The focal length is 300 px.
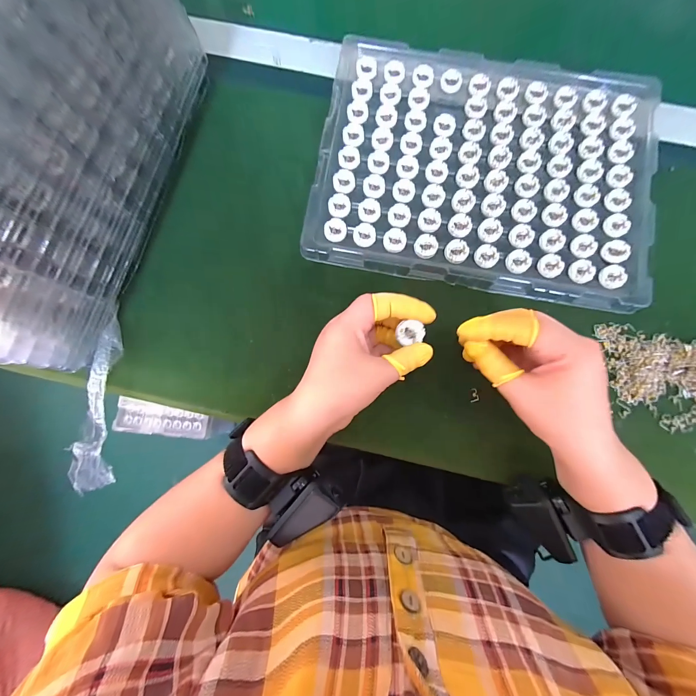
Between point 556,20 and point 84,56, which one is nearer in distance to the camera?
point 84,56

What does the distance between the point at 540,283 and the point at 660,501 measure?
193 millimetres

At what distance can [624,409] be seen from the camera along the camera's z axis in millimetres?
287

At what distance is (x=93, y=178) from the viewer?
23.7 centimetres

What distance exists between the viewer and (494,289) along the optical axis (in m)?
0.299

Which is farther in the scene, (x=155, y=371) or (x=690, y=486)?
(x=690, y=486)

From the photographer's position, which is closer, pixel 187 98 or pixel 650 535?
pixel 650 535

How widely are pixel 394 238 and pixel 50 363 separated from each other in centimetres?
32.3

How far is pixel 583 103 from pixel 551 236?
0.163 m

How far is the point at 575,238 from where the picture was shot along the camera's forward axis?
0.993 feet

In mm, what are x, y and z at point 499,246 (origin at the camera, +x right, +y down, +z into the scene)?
(155, -104, 302)

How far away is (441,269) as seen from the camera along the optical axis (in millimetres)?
292

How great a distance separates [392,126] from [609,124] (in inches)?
9.24

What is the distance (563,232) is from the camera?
0.993 feet

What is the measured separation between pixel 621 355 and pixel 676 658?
0.226 m

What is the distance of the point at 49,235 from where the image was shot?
0.715ft

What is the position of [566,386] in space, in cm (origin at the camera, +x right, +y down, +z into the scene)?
(14.2, 2.5, 19.2)

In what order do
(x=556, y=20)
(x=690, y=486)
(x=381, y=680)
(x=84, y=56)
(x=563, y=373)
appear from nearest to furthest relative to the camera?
(x=381, y=680) → (x=563, y=373) → (x=84, y=56) → (x=690, y=486) → (x=556, y=20)

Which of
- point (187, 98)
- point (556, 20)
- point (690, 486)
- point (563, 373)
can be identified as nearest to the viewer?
point (563, 373)

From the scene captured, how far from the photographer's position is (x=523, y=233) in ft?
0.993

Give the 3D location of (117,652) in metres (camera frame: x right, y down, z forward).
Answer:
(-0.115, 0.151, 0.147)

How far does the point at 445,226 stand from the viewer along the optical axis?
1.004 feet

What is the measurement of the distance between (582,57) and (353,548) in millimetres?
911
